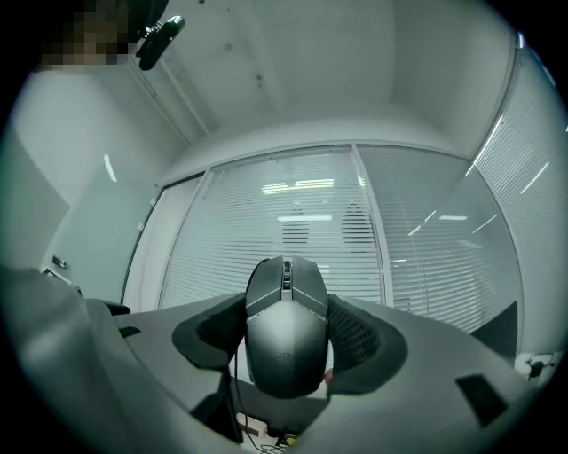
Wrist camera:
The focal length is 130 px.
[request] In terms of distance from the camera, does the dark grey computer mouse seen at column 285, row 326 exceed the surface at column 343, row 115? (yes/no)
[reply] No.
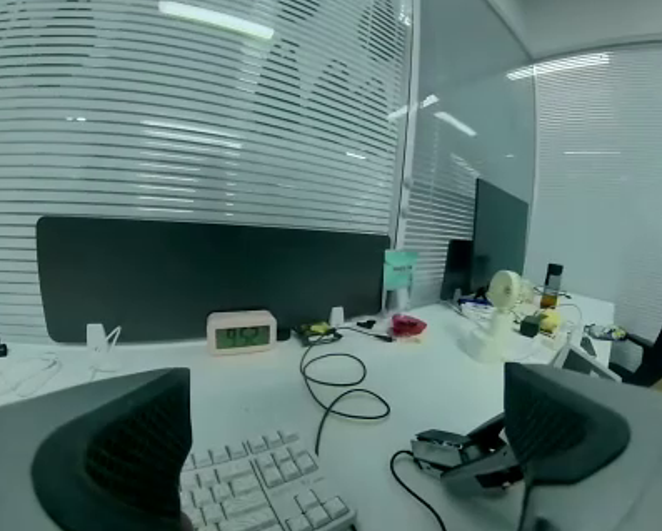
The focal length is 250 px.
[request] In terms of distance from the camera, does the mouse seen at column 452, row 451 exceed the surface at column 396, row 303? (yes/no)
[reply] No.
